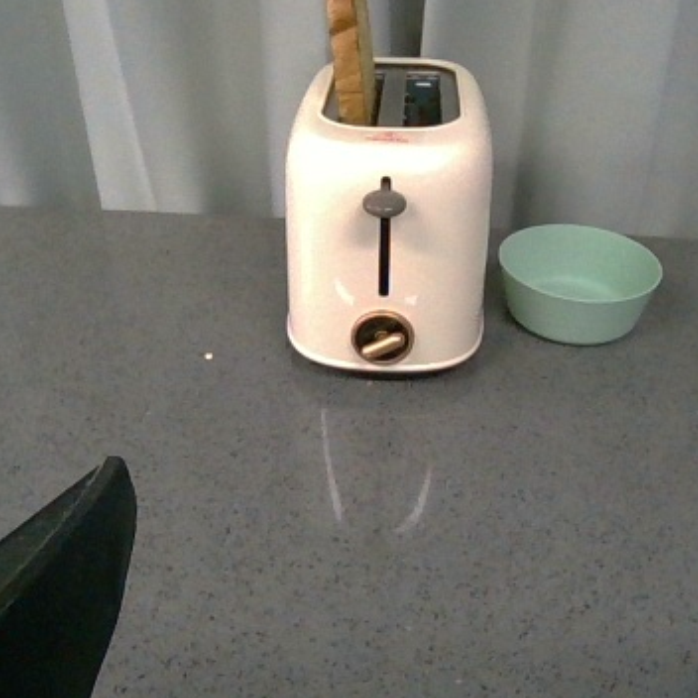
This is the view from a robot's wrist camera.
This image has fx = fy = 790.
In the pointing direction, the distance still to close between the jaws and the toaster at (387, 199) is 34 centimetres.
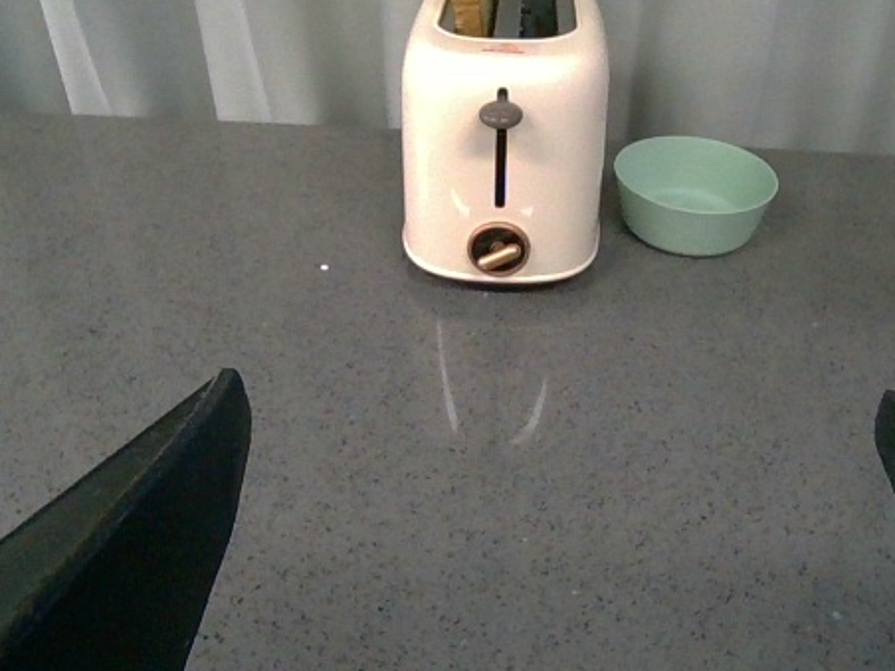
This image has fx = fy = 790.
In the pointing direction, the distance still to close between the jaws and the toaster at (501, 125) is 34 centimetres.
